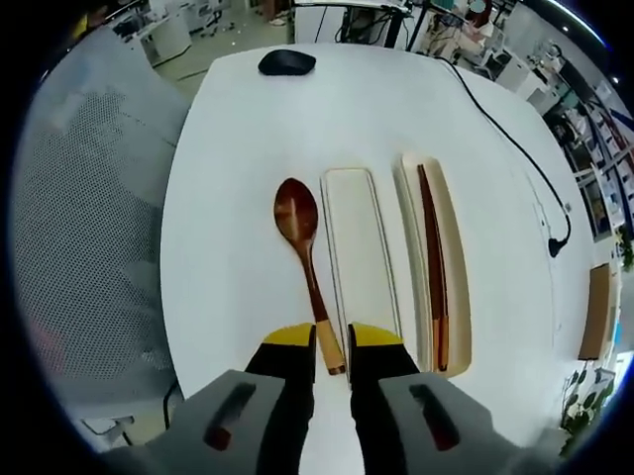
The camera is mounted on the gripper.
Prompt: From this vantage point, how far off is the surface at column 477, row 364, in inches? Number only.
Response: 6.5

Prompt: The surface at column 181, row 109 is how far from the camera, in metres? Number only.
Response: 0.247

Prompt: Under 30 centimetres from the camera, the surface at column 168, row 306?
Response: Yes

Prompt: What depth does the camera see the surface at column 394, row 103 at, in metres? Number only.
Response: 0.273

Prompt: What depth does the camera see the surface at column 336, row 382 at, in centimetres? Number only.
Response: 15.8

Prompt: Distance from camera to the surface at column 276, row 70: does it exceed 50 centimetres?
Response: No

